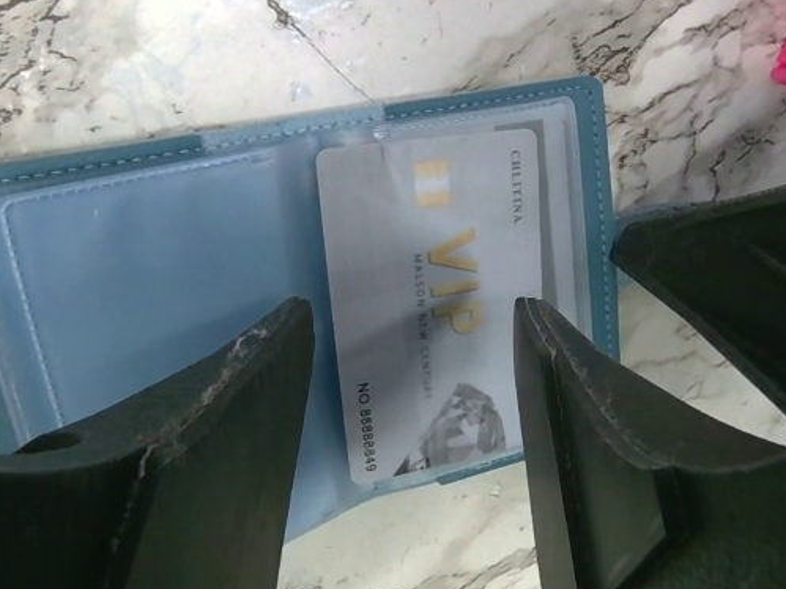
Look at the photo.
is the card holder at (96, 259) close enough for the fingertips if they can only reach 90 mm? Yes or no? Answer: yes
Which side of the white card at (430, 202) is the card holder at (96, 259) on in the image, left or right? Answer: left
Would the fingertips undershoot the white card if the gripper advanced 60 mm? Yes or no? Answer: no
